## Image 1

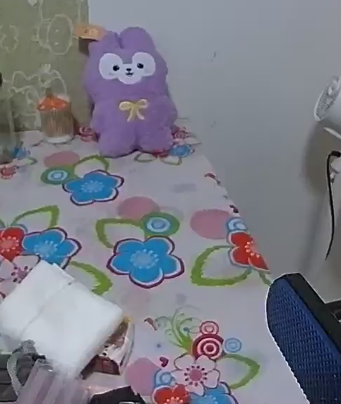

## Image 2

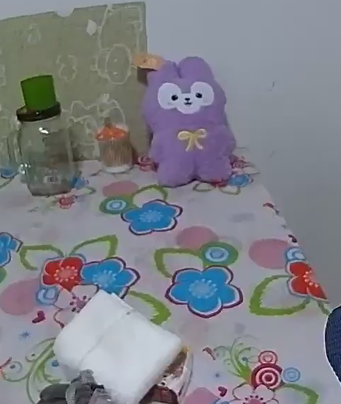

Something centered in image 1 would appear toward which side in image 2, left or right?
Right.
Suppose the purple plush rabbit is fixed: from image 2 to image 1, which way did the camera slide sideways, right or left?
Right.
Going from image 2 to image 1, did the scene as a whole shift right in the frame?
No.
